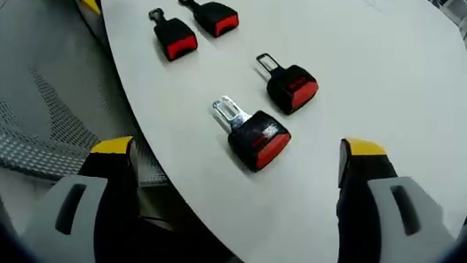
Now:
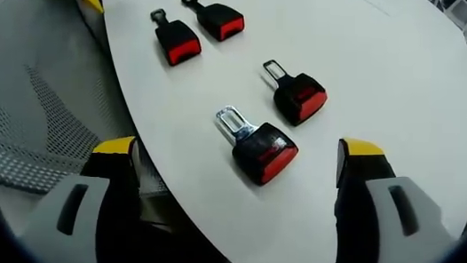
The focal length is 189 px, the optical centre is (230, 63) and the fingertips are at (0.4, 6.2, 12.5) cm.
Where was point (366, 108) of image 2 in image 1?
[359, 99]
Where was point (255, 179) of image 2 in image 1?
[250, 165]
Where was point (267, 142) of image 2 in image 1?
[261, 129]
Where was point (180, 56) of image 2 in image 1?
[178, 52]
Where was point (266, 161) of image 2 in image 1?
[260, 146]
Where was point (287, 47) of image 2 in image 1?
[280, 41]
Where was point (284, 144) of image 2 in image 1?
[277, 130]
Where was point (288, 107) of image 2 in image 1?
[281, 97]
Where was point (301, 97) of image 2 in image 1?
[292, 86]
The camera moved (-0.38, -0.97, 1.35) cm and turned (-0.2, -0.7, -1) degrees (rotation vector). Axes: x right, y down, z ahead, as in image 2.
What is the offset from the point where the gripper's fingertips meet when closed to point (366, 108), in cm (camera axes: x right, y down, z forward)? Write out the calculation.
In image 1: (359, 99)
Lens distortion: too large to triangulate
Estimated depth ≈ 21.7 cm
Right of the camera ≈ 19.7 cm
Down from the camera ≈ 6.5 cm
From the fingertips = (right, down, depth) − fingertips = (19.7, 6.5, 21.7) − (0.4, 6.2, 12.5) = (19.3, 0.3, 9.2) cm
Between the fingers? no
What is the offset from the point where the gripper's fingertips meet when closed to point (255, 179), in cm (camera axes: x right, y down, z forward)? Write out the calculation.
In image 1: (250, 165)
Lens distortion: too large to triangulate
Estimated depth ≈ 15.8 cm
Right of the camera ≈ 2.4 cm
Down from the camera ≈ 11.2 cm
From the fingertips = (right, down, depth) − fingertips = (2.4, 11.2, 15.8) − (0.4, 6.2, 12.5) = (2.0, 5.0, 3.3) cm
Between the fingers? no
